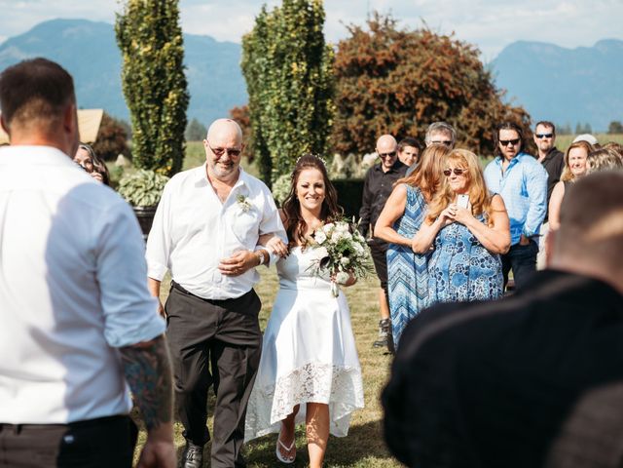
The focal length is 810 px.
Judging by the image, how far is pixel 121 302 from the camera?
8.93 ft

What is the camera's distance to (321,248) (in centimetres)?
611

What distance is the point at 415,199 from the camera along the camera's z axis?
21.5 ft

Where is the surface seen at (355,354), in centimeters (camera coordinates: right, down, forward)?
(34, 91, 617)

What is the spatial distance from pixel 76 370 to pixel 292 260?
3.54m

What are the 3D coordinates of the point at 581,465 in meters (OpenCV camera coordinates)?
(0.56, 0.48, 1.67)

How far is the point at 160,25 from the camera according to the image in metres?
22.4

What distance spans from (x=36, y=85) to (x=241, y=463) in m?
3.83

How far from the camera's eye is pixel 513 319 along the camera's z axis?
1.77 metres

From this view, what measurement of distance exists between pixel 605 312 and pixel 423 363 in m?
0.41

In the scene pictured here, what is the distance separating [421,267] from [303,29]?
59.7 ft

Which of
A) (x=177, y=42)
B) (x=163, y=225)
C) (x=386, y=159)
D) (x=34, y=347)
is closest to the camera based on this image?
(x=34, y=347)

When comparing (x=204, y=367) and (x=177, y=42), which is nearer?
(x=204, y=367)

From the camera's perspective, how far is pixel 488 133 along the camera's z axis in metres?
36.4

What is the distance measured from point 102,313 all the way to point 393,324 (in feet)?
13.6

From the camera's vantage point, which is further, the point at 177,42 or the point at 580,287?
the point at 177,42

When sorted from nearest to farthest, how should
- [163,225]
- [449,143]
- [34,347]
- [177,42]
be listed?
[34,347] < [163,225] < [449,143] < [177,42]

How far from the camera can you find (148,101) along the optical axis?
22.8 metres

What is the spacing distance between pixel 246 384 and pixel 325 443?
722 mm

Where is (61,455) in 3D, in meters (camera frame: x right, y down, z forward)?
(-0.83, 0.73, 2.69)

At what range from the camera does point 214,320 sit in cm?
578

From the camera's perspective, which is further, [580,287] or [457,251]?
[457,251]

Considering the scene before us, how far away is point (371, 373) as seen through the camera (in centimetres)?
859
